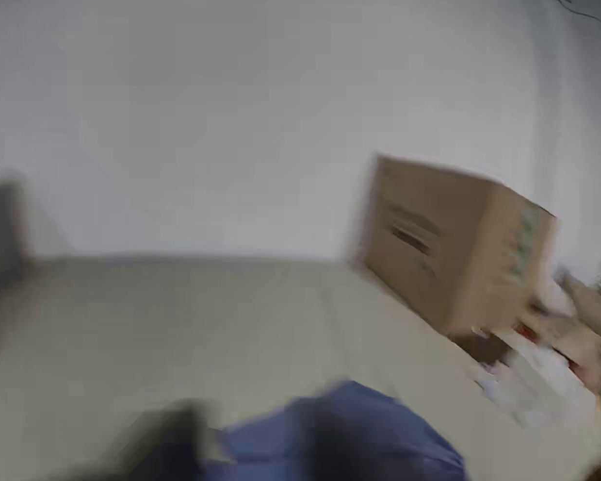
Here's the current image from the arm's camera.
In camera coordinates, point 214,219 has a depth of 41.9 in.
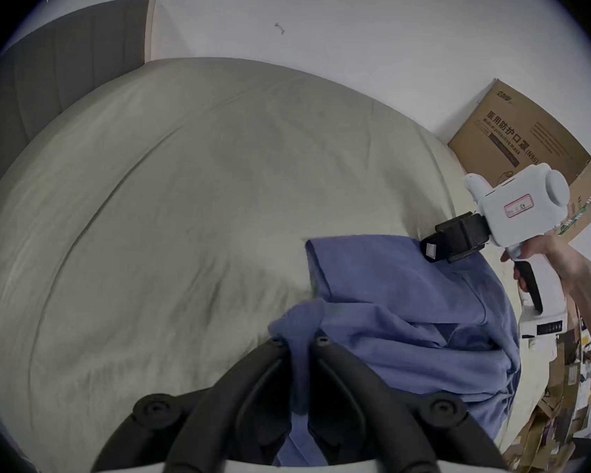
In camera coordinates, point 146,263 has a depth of 5.1 in.
